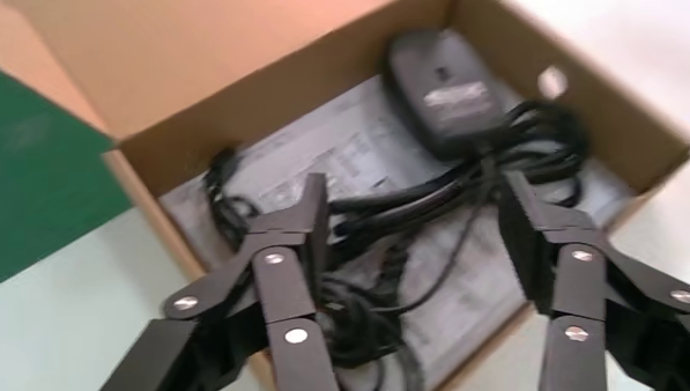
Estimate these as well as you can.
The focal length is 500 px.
Judging from the image, how far is the spot at pixel (377, 123) from the spot at pixel (540, 78) in cm? A rough figure will do. Say it as you would aloud.
ten centimetres

So how far away from us is the spot at pixel (37, 200) in this picture in cm? A rough figure will do. Say it as you would aloud.
twenty-nine centimetres

Say which is nearer to the lens: the spot at pixel (651, 367) or the spot at pixel (32, 223).
the spot at pixel (651, 367)

Depth of the spot at pixel (377, 123) from the viewer in cm? A rough figure will do. Say it as you would aloud.
thirty centimetres

Looking at this photo, what's the depth of the spot at pixel (580, 280) in cm? A rough figure will do. Say it as you would aloud.
ten centimetres

How much distance separates the camera from the spot at pixel (540, 78) in cm? A rough figure will do. Say it as you would aloud.
thirty centimetres

The spot at pixel (518, 38) from the spot at pixel (651, 367), distance in cm? A rough figure will do. Say it as you would aloud.
twenty-four centimetres

